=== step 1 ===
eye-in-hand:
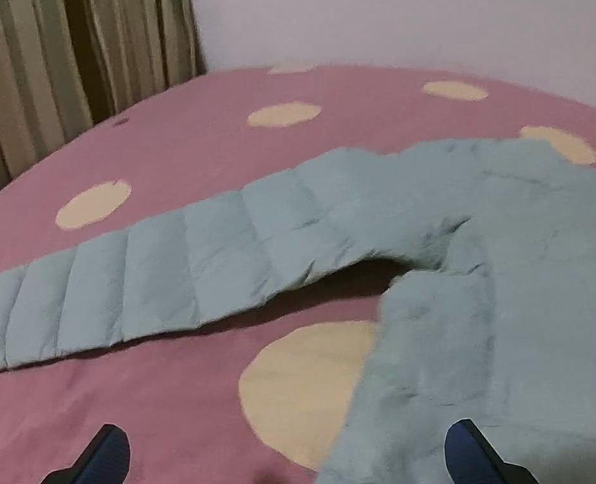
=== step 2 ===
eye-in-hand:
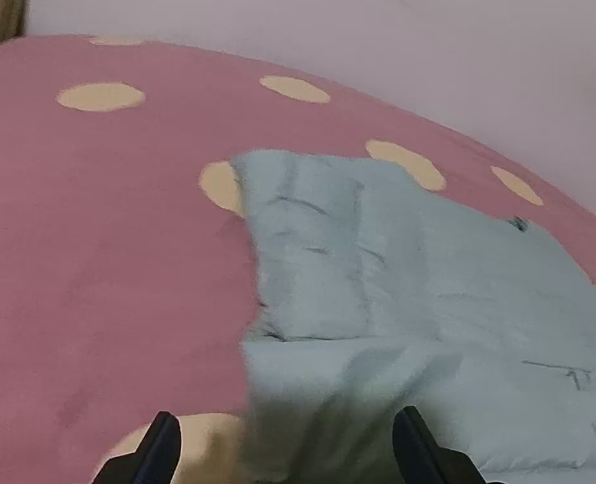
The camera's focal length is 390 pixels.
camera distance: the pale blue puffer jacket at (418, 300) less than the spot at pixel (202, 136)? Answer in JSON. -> {"answer": true}
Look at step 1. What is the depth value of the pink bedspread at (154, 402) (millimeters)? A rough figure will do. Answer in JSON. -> {"answer_mm": 193}
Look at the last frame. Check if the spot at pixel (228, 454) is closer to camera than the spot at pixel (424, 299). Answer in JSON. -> {"answer": true}
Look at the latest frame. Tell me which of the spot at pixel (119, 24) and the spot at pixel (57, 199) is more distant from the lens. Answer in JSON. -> {"answer": "spot at pixel (119, 24)"}
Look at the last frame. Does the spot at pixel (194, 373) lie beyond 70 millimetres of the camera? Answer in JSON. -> {"answer": true}
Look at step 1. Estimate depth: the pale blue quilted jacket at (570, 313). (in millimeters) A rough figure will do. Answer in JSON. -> {"answer_mm": 189}
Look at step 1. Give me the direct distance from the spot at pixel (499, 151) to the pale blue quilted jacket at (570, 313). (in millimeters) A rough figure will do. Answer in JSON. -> {"answer_mm": 220}
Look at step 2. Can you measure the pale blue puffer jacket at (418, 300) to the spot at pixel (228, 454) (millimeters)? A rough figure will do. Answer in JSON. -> {"answer_mm": 148}
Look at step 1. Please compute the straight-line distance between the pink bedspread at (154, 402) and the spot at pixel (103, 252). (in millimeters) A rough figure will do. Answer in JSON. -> {"answer_mm": 162}
